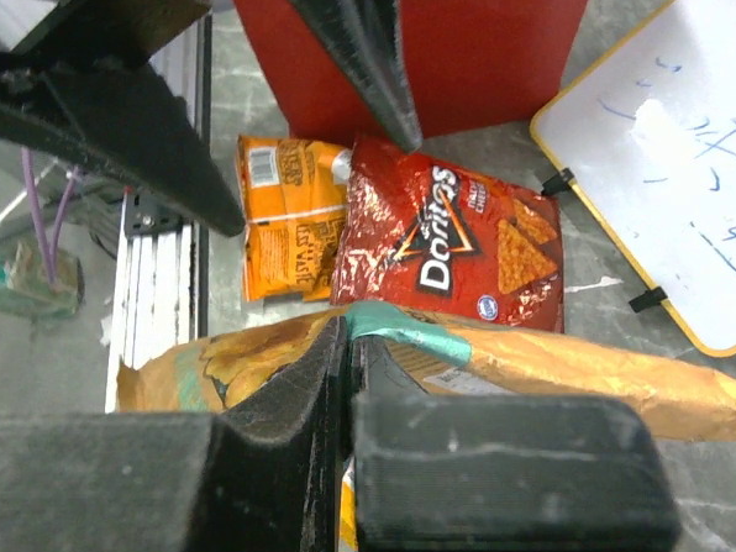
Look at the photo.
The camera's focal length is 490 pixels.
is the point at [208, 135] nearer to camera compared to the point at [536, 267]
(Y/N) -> N
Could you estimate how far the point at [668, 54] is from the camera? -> about 45.0 cm
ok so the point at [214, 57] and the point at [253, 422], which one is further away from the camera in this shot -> the point at [214, 57]
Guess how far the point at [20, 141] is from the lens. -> about 15.3 cm
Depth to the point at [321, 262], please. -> about 48.4 cm
